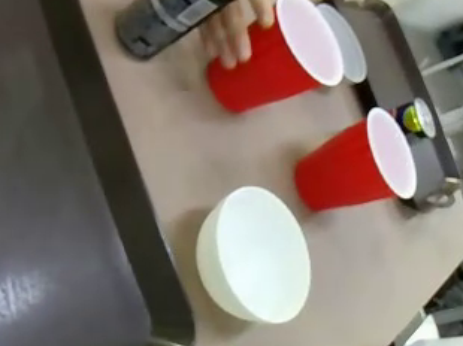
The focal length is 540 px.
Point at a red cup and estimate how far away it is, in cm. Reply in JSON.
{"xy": [296, 54], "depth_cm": 45.2}
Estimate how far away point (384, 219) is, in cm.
74.6
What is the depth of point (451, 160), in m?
1.010
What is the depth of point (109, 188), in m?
0.382
